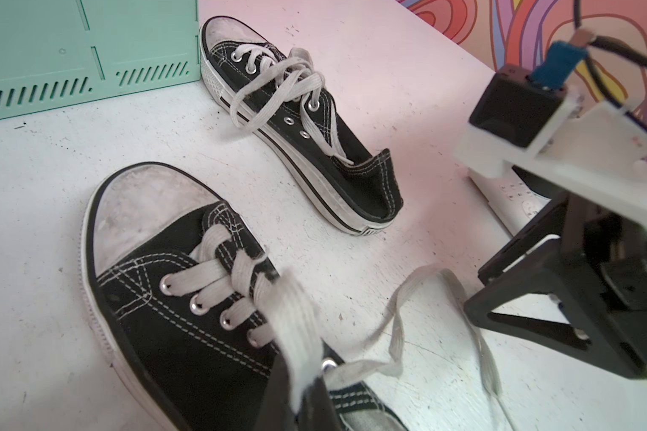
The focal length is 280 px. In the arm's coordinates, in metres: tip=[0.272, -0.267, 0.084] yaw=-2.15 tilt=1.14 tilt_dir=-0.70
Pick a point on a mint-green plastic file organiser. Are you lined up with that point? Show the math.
Mint-green plastic file organiser: at (12, 37)
Where the gripper would land if lowered straight down: (263, 398)
Error right in the picture ≈ -0.175 m
Error up in the picture ≈ 0.170 m
Picture right, in the arm's axes = (cos(yaw), sin(yaw)) = (cos(-2.15), sin(-2.15)) = (-0.547, -0.837)
Picture up, in the arm's axes = (-sin(yaw), cos(yaw)) = (0.837, -0.547)
Move = error right · picture right + error up · picture up = -0.175 · (-0.547, -0.837) + 0.170 · (0.837, -0.547) = (0.238, 0.053) m
Target = tip + move = (0.272, -0.267) + (0.238, 0.053) = (0.510, -0.214) m
Distance to move = √(0.238² + 0.053²) = 0.244 m
Lined up (within 0.02 m)? 0.244 ≥ 0.02, so no
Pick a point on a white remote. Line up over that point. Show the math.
White remote: at (515, 203)
Where the gripper would land if lowered straight down: (263, 398)
Error right in the picture ≈ 0.228 m
Error up in the picture ≈ 0.149 m
Picture right, in the arm's axes = (cos(yaw), sin(yaw)) = (cos(-2.15), sin(-2.15)) = (-0.547, -0.837)
Picture up, in the arm's axes = (-sin(yaw), cos(yaw)) = (0.837, -0.547)
Move = error right · picture right + error up · picture up = 0.228 · (-0.547, -0.837) + 0.149 · (0.837, -0.547) = (0.000, -0.272) m
Target = tip + move = (0.272, -0.267) + (0.000, -0.272) = (0.272, -0.539) m
Distance to move = √(0.000² + (-0.272)²) = 0.272 m
Lined up before the move (within 0.02 m)? 0.272 ≥ 0.02, so no
